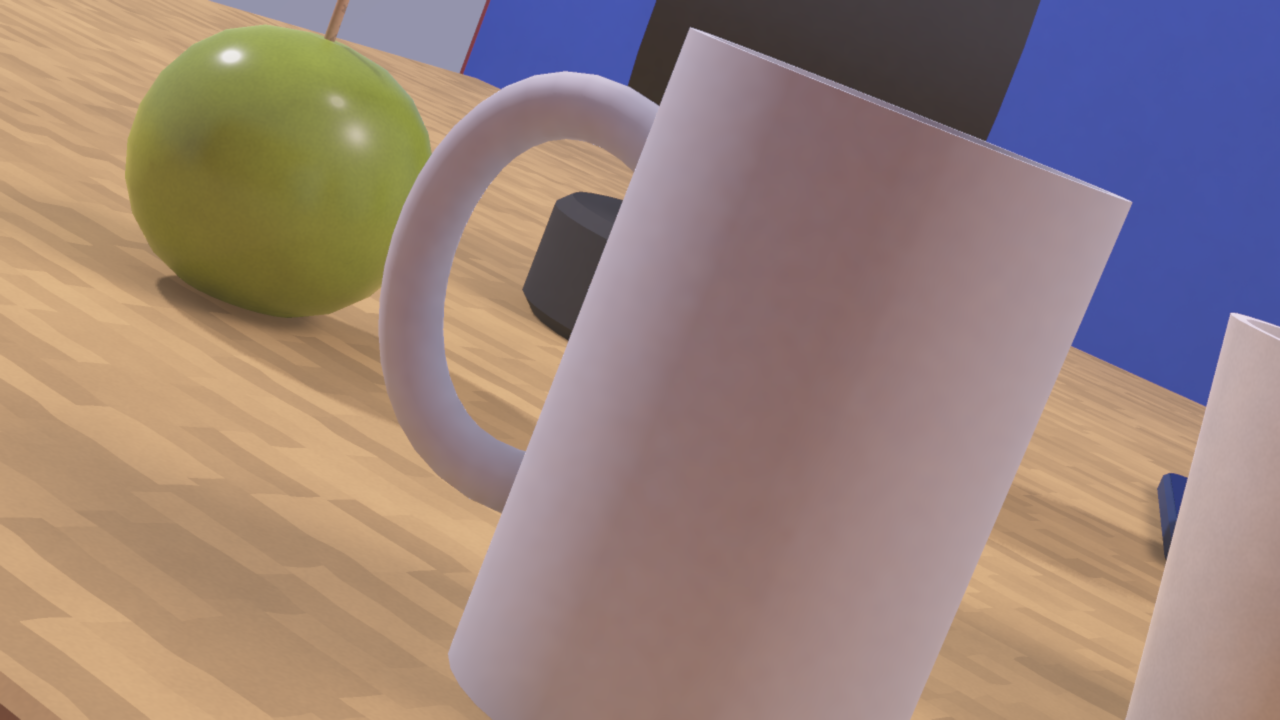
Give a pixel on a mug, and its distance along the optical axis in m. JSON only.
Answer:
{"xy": [747, 392], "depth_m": 0.270}

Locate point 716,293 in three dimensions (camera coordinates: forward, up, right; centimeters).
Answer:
(27.2, 0.9, 1.0)

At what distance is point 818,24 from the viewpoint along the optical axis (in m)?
0.57

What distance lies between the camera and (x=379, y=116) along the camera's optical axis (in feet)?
1.48

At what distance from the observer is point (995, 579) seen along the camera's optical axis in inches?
19.68

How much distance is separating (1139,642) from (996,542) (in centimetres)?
6.0

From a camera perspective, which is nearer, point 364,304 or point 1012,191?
point 1012,191

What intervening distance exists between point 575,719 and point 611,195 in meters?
0.75

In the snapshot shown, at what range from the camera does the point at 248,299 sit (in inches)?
17.98

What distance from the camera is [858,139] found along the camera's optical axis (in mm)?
264

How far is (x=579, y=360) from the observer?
28.9 cm

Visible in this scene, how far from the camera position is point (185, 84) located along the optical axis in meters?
0.45

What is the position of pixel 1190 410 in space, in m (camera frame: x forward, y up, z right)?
(1.079, -0.026, 0.279)

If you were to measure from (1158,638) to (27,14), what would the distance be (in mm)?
589

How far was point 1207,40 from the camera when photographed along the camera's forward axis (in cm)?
114.4

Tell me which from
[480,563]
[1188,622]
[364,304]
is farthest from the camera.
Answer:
[364,304]

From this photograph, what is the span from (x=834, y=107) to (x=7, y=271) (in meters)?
0.22
